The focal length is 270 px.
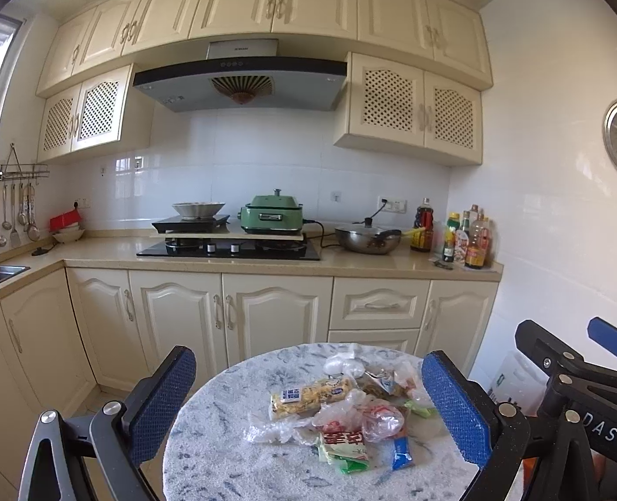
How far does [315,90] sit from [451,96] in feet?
2.368

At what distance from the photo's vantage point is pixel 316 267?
1002 mm

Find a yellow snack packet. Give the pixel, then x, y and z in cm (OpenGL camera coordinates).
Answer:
(311, 397), at (0.5, -25.4, -42.8)

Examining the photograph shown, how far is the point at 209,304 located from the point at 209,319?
0.066 m

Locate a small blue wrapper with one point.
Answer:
[401, 452]

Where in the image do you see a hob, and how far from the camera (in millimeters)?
[228, 248], 1110 millimeters

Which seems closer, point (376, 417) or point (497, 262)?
point (376, 417)

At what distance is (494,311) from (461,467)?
103.6 cm

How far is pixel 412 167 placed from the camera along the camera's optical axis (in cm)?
151.6

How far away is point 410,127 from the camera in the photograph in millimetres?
1156

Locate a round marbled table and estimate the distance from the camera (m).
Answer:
[241, 469], 0.300 m

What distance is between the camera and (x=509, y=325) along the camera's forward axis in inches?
38.66

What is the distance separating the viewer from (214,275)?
96.2cm

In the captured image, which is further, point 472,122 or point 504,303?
point 472,122

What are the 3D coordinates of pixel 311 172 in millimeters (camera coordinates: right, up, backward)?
(17, 426, -1461)

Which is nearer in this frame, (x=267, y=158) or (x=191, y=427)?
(x=191, y=427)

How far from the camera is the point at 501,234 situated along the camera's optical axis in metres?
1.092

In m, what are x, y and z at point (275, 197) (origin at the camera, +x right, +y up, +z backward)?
(-0.129, 0.207, -1.061)

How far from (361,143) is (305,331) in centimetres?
93.7

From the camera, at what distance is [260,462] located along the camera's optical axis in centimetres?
31.9

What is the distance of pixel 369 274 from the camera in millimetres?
1027
